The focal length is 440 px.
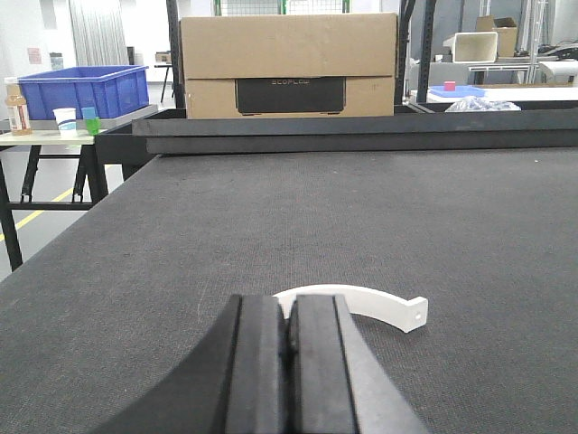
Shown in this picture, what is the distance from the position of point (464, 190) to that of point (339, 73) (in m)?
0.397

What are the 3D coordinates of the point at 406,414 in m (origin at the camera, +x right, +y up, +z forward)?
(0.020, -0.034, 0.069)

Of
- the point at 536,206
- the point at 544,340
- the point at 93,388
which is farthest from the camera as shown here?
the point at 536,206

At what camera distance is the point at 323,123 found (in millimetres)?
966

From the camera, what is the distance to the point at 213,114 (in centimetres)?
99.6

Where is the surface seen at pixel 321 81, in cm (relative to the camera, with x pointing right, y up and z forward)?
(9.5, 25.2, 97.3)

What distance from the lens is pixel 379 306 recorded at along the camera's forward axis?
0.383m

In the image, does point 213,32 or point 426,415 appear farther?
point 213,32

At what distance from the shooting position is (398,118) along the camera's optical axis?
966mm

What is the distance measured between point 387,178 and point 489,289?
37.6 centimetres

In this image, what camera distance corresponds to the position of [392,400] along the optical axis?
7.2cm

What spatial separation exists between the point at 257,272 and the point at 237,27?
2.122 ft

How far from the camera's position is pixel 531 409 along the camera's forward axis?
11.25 inches

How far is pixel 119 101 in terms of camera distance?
5.360 feet

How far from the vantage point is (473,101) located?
5.876 feet

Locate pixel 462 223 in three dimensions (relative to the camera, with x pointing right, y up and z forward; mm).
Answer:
(242, -35, 588)

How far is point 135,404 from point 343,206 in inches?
23.79

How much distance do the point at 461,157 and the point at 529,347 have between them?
0.618m

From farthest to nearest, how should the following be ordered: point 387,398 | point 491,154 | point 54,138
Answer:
1. point 54,138
2. point 491,154
3. point 387,398

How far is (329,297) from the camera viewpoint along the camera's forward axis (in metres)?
0.103

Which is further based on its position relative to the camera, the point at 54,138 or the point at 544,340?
the point at 54,138

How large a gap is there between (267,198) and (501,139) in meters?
0.586

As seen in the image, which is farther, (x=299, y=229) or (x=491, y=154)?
(x=491, y=154)
